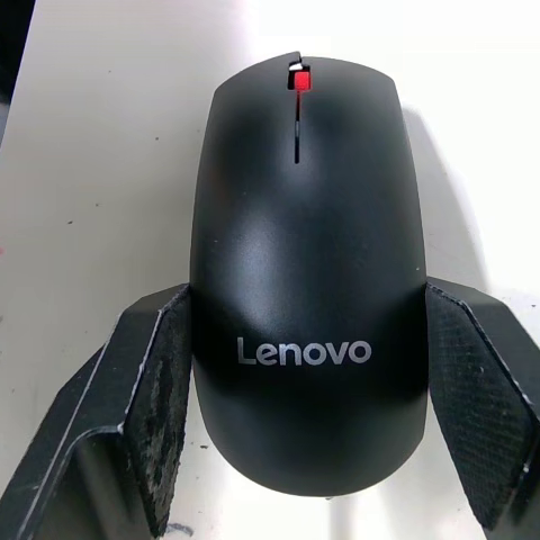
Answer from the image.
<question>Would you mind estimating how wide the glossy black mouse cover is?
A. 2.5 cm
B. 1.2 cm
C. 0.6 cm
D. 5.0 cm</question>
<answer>D</answer>
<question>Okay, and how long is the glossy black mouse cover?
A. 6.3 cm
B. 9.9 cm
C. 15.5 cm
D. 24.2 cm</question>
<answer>B</answer>
